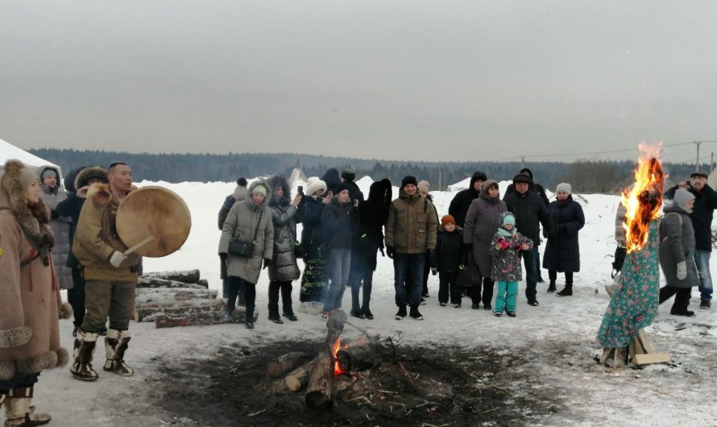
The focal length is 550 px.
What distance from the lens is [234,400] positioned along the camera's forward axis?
538cm

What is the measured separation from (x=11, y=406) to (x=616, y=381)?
227 inches

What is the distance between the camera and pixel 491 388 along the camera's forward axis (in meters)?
5.80

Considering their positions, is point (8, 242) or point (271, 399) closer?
point (8, 242)

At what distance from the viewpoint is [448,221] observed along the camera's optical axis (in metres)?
10.2

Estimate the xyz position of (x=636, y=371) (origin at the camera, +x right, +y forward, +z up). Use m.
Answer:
(3.17, 6.28, -1.80)

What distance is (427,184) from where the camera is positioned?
11062 millimetres

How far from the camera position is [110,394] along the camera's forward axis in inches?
209

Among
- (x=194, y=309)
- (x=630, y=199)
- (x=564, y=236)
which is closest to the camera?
(x=630, y=199)

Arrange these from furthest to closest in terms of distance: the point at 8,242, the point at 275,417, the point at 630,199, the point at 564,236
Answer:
1. the point at 564,236
2. the point at 630,199
3. the point at 275,417
4. the point at 8,242

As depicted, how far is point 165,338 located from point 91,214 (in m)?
2.45

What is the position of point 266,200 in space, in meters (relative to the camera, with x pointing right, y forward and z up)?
(-1.40, 8.34, 0.20)

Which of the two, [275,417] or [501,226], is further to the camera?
[501,226]

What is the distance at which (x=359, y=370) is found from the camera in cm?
579

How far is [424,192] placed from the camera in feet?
35.1

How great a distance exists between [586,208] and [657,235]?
16.2m

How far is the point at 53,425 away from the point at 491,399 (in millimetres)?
3963

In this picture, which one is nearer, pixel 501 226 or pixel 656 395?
pixel 656 395

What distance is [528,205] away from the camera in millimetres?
10188

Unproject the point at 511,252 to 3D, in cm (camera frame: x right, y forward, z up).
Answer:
(257, 923, -65)

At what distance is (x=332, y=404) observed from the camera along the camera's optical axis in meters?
5.15

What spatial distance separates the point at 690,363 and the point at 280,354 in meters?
4.98

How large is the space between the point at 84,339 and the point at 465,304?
21.9 feet
